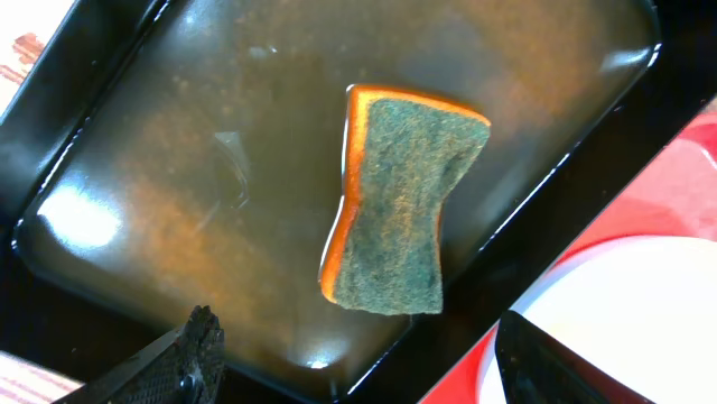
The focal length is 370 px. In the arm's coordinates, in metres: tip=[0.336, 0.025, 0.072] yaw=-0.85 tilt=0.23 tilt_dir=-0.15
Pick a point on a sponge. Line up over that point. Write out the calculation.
Sponge: pixel (417, 135)
Going straight down, the gripper lands at: (329, 235)
Gap right in the picture ~ 0.031 m
Gap up in the picture ~ 0.045 m
Picture right, in the arm's axes = (cos(yaw), sin(yaw)) = (cos(-0.85), sin(-0.85)) = (0.660, -0.751)
Picture up, in the arm's axes = (-sin(yaw), cos(yaw)) = (0.751, 0.660)
Move = gap right * picture right + gap up * picture up = 0.031 * (0.660, -0.751) + 0.045 * (0.751, 0.660) = (0.054, 0.006) m
Goal = tip + move = (0.336, 0.025) + (0.054, 0.006) = (0.390, 0.031) m
Length of the move = sqrt(0.054**2 + 0.006**2) = 0.054 m
Already lined up (within 0.02 m)? 0.054 >= 0.02, so no
